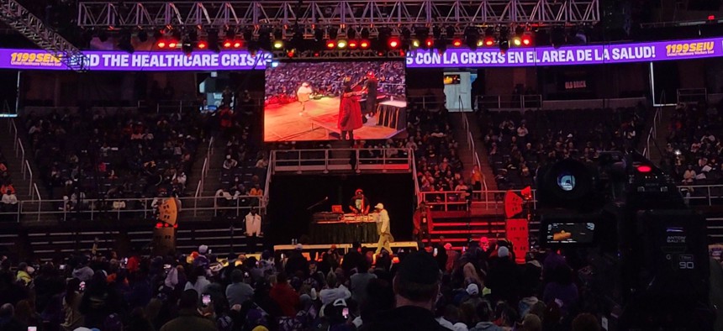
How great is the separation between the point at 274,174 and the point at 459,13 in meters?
7.51

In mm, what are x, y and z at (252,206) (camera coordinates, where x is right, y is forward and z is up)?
(-3075, 22391, -1152)

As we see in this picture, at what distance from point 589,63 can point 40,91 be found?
21217mm

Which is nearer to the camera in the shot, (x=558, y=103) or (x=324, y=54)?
(x=324, y=54)

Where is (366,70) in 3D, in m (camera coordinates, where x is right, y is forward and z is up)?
(0.15, 25.39, 3.03)

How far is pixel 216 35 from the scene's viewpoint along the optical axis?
2103cm

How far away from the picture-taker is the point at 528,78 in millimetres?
32625

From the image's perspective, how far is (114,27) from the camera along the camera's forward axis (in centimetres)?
2048

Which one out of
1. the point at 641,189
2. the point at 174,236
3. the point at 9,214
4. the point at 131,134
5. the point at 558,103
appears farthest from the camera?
the point at 558,103

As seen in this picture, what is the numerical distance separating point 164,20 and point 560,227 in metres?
16.9

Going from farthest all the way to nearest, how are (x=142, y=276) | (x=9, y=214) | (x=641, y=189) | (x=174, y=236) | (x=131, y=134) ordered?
(x=131, y=134), (x=9, y=214), (x=174, y=236), (x=142, y=276), (x=641, y=189)

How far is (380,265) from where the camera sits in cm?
1136

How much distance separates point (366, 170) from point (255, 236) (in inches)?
187

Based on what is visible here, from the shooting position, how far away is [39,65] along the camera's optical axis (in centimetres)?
2792

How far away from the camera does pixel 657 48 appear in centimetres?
2898

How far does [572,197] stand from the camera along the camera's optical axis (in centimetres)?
529

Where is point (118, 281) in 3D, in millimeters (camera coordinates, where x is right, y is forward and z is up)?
(-2965, 9656, -1408)

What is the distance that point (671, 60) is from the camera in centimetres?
3097

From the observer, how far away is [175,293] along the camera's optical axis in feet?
27.8

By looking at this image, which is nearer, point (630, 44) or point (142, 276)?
point (142, 276)

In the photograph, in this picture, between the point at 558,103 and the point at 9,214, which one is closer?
the point at 9,214

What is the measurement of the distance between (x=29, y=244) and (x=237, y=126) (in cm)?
825

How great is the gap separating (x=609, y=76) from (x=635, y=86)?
1223 mm
